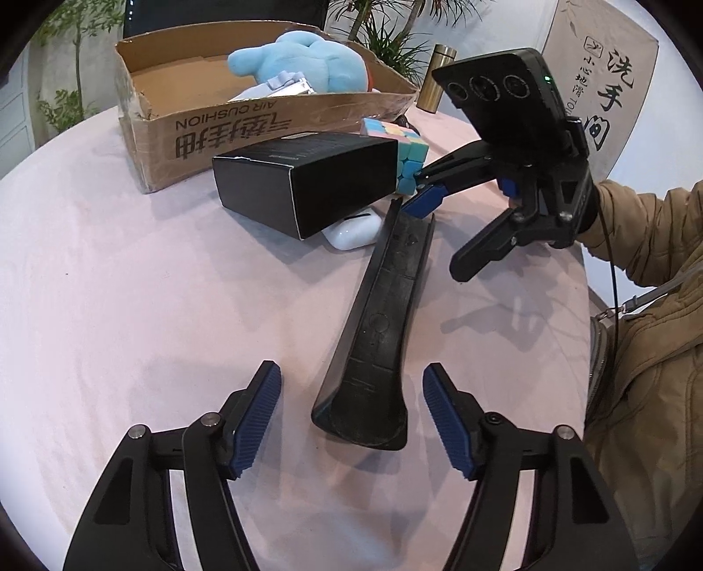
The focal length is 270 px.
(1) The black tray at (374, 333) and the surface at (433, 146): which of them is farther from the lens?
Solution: the surface at (433, 146)
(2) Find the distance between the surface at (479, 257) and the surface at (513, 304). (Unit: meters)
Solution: 0.084 m
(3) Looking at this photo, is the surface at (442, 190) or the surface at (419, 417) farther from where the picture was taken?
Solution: the surface at (442, 190)
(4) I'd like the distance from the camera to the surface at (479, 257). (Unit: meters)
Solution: 0.151 m
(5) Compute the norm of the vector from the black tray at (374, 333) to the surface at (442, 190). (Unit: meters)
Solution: 0.153 m
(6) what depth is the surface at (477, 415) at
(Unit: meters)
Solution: 0.081 m
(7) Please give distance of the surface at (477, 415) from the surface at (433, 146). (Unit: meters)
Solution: 0.450 m
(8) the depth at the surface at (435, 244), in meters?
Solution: 0.222 m
